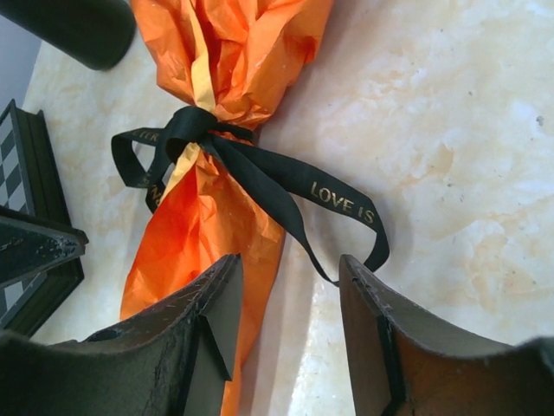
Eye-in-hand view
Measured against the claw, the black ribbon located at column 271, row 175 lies left.
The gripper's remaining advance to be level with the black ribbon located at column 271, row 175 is 10.9cm.
